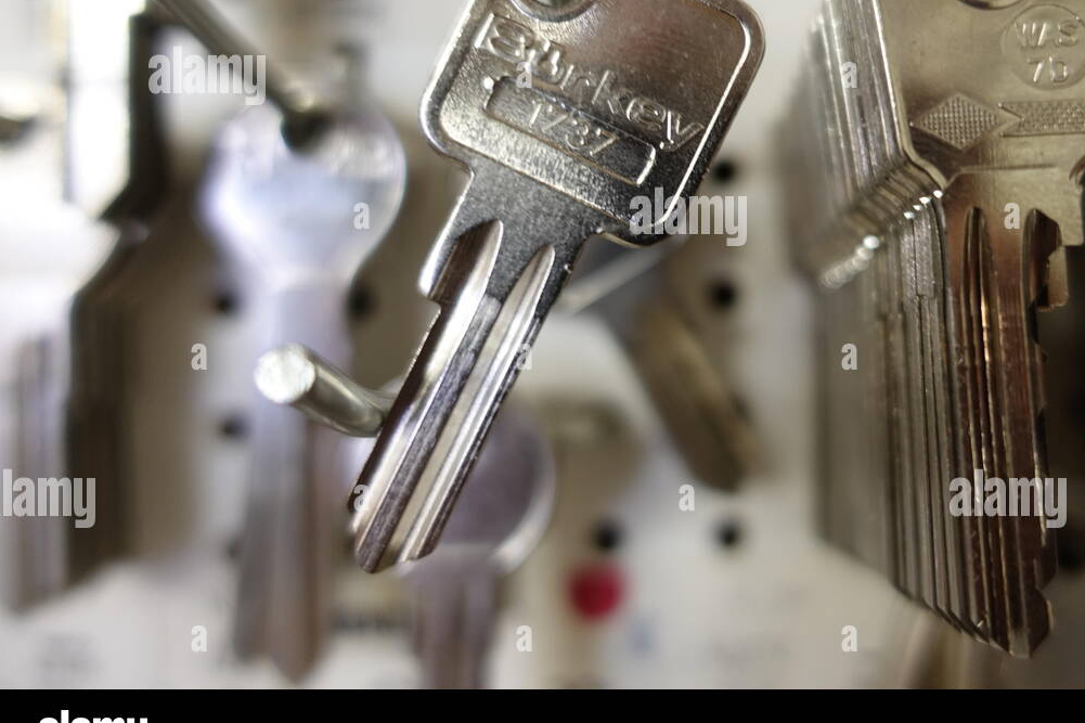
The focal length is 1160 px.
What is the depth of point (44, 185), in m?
0.12
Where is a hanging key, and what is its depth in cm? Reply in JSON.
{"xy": [947, 233], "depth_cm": 8.6}
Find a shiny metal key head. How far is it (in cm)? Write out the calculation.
Position in the image: (595, 77)
Edge pixels: (429, 86), (757, 68)
Span in the image = √((757 − 429)² + (86 − 68)²) = 328 px
Real span ≈ 2.5 cm
Depth = focal length × real span / span in the image = 1160 × 2.5 / 328 = 8.8 cm
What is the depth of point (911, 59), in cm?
8.5
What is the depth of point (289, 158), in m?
0.13
